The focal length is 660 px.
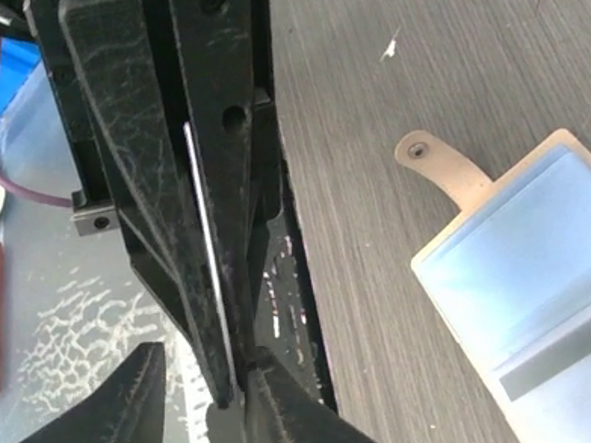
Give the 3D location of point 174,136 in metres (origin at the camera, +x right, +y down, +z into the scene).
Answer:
(-0.036, -0.024, 0.190)

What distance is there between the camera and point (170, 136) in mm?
189

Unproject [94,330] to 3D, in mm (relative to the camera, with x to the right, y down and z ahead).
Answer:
(-191, 103, 597)

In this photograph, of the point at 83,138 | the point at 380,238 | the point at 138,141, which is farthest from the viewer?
the point at 380,238

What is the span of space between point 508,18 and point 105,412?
13.83 inches

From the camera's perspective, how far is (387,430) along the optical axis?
358 millimetres

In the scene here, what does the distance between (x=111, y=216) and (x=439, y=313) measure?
196 mm

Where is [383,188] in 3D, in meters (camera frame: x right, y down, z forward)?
(0.052, -0.019, 0.410)

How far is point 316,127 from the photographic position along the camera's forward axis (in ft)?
1.532

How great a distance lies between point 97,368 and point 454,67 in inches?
15.35

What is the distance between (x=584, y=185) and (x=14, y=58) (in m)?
0.802

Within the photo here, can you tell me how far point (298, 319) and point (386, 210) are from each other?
0.090 m

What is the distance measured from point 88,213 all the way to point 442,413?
0.692 feet

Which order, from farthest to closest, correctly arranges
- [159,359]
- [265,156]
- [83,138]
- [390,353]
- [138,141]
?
[390,353] → [265,156] → [83,138] → [138,141] → [159,359]

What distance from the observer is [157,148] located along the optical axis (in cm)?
18.4

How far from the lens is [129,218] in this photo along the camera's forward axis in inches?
8.35

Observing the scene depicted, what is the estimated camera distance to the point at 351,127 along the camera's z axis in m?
0.444

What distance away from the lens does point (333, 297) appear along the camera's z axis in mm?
413

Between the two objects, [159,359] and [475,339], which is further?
[475,339]

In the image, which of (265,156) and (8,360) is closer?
(265,156)

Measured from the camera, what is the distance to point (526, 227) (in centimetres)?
33.5

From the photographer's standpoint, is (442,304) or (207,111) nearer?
(207,111)

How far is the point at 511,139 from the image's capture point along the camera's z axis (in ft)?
1.184
